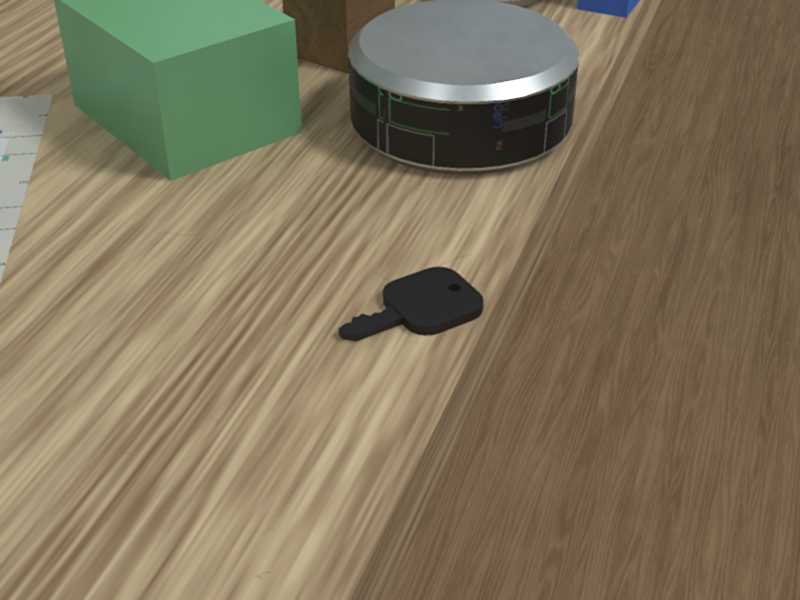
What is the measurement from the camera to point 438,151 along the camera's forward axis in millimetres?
388

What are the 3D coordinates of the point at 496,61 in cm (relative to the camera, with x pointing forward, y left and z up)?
(39.2, -3.4, 8.4)

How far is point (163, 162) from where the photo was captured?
1.290 ft

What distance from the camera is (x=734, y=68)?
8.297 ft

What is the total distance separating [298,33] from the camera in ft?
1.537

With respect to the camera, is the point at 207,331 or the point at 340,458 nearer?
the point at 340,458

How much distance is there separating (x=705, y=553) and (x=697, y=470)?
0.480 ft

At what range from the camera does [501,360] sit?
170.3cm

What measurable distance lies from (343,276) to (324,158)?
0.247 ft

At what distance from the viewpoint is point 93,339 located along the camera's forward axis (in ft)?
1.059

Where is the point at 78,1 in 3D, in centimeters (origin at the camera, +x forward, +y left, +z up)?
(41.0, 11.9, 11.0)

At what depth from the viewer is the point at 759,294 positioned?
6.027 ft

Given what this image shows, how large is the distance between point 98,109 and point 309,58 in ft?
0.314

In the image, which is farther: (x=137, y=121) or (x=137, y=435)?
(x=137, y=121)

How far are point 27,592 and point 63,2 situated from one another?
0.240 metres

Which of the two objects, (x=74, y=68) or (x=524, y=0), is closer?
(x=74, y=68)

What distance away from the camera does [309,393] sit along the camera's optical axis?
0.304 meters
